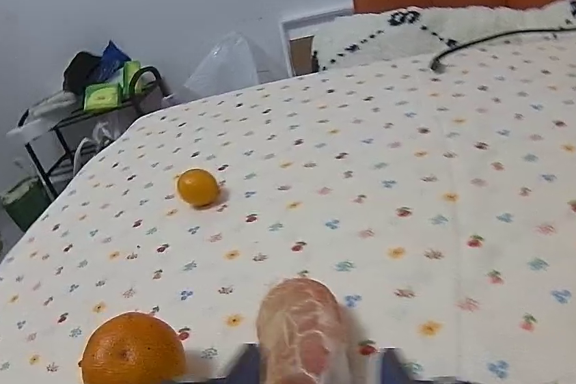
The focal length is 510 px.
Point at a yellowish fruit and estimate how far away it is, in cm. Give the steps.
Location: (199, 189)
Opposite edges: (183, 173), (212, 202)
Size in the image = sqrt((212 - 183)**2 + (202 - 173)**2) = 41 px
True size ~ 2.6 cm
Depth = focal length * true size / size in the image = 510 * 2.6 / 41 = 32.3 cm
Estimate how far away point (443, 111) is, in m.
0.338
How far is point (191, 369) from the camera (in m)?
0.211
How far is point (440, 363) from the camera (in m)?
0.180
